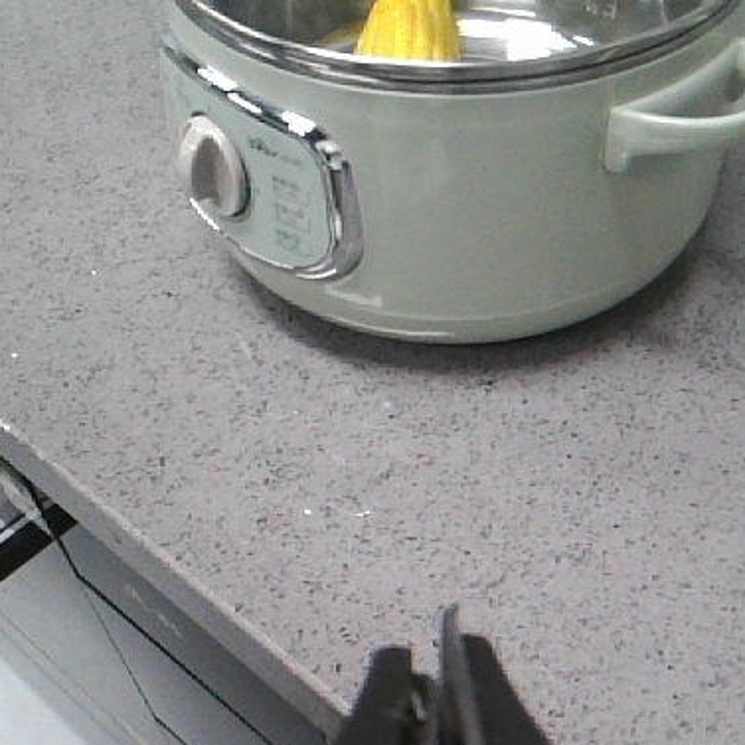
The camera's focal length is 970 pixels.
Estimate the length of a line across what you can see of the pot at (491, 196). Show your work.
True size: about 21.3 cm
Edge pixels: (180, 170), (718, 170)
Apparent size = 718 - 180 = 538 px
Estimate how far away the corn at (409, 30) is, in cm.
43.8
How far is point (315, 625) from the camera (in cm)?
34.5
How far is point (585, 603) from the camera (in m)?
0.350
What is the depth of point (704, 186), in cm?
39.9
